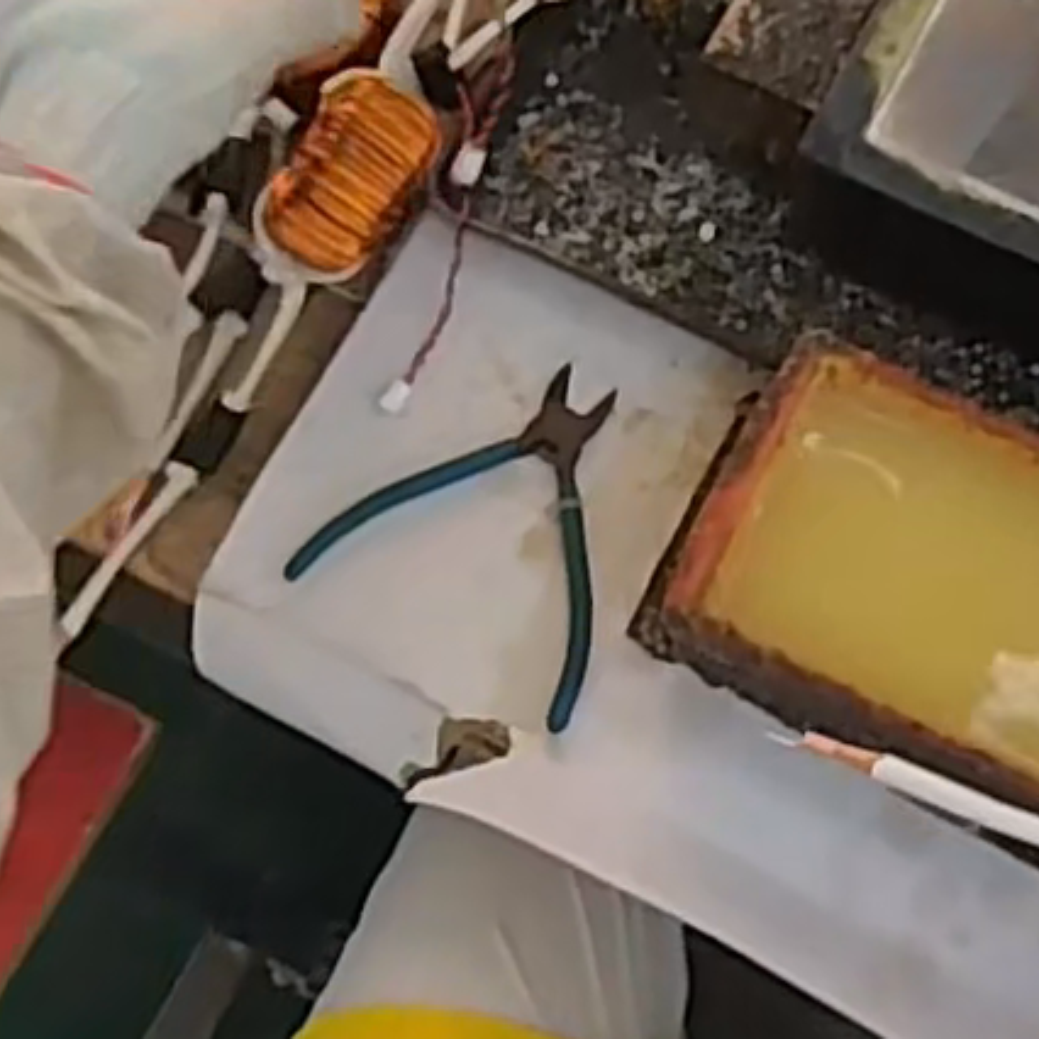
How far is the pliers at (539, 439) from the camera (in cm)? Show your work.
Edges: (285, 578), (616, 392)
Actual span across the view ≈ 15.3 cm
Span in the image = √((616 − 285)² + (578 − 392)²) = 380 px
Focal length ≈ 1550 px
Depth = focal length × actual span / span in the image = 1550 × 15.3 / 380 = 62.4 cm
